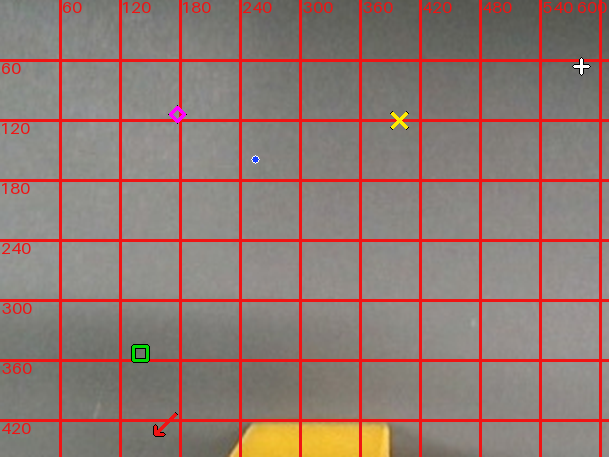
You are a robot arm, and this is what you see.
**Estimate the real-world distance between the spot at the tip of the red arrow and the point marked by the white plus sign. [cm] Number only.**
20.1

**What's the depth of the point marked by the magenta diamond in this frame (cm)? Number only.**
30.6

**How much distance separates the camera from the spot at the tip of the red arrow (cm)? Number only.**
31.1

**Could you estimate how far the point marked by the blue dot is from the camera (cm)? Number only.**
30.3

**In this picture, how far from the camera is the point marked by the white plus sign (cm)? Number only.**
28.6

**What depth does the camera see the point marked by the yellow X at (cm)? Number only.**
29.5

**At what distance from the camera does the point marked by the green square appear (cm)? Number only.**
31.1

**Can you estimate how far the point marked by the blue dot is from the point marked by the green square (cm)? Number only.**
8.1

